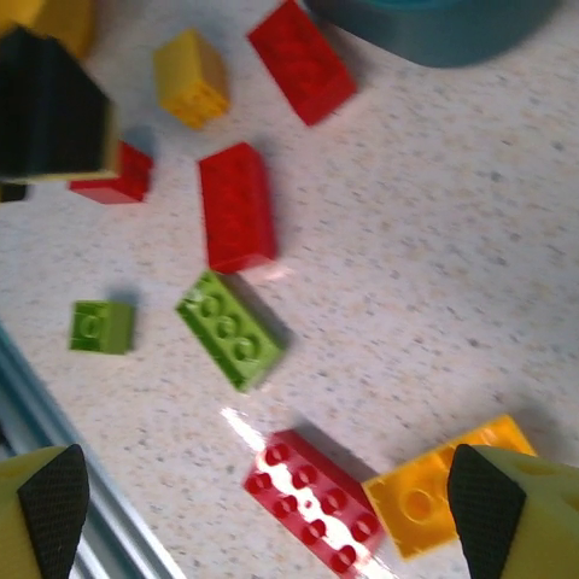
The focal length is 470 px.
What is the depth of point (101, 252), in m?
0.32
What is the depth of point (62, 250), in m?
0.34
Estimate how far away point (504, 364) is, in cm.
19.5
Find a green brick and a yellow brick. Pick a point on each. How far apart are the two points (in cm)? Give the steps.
Green brick: pixel (230, 334), depth ≈ 24.7 cm
Yellow brick: pixel (191, 72), depth ≈ 26.4 cm
Offset in the image plane ≈ 14.8 cm
Depth offset = 26.4 - 24.7 = 1.7 cm
Total distance = √(offset in the image plane² + depth offset²) = √(14.8² + 1.7²) = 14.9 cm
